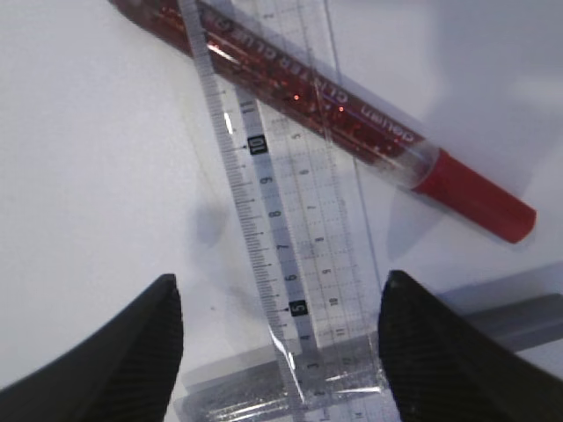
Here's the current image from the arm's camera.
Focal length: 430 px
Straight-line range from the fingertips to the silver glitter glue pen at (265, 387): 4 cm.
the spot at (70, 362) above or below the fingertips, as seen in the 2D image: Below.
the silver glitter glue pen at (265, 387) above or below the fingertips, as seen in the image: Below.
